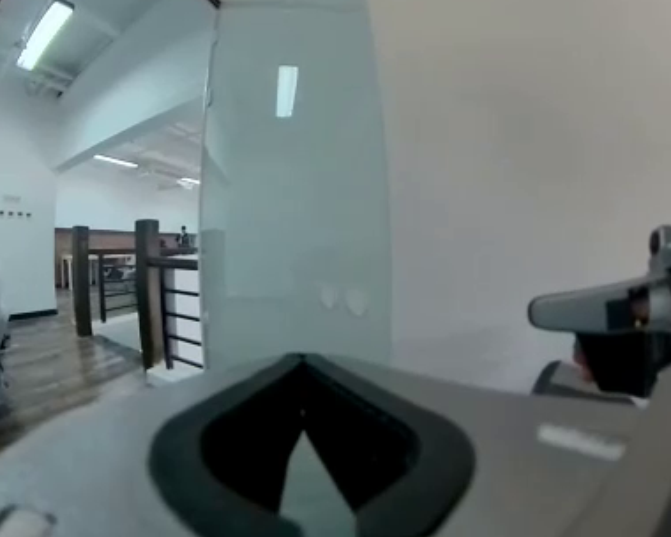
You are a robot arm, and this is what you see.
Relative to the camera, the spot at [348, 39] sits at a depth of 34 cm.
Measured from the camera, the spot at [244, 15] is 60 cm away.
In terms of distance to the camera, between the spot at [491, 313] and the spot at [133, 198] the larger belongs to the spot at [133, 198].
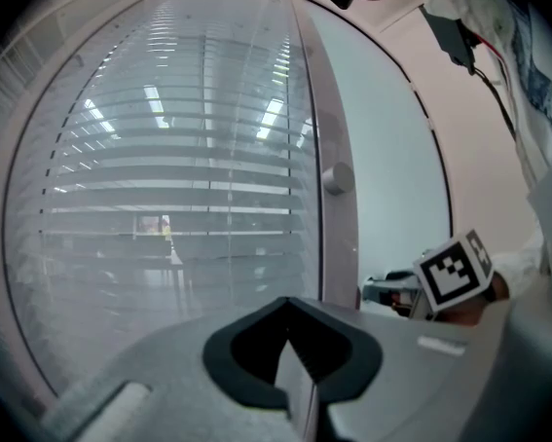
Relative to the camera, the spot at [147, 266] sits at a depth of 9 cm.
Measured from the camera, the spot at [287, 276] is 13 cm away.
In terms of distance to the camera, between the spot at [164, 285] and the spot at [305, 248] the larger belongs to the spot at [305, 248].
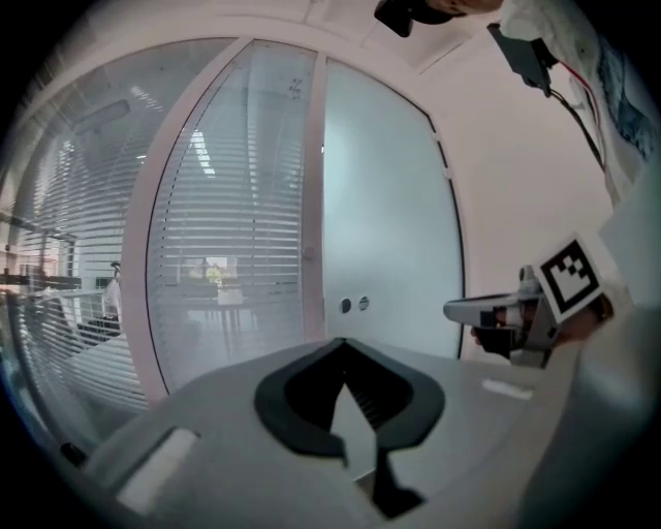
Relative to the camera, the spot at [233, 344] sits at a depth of 29 cm.
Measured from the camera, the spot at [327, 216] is 42 cm away.
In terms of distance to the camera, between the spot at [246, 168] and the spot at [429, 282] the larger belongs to the spot at [429, 282].
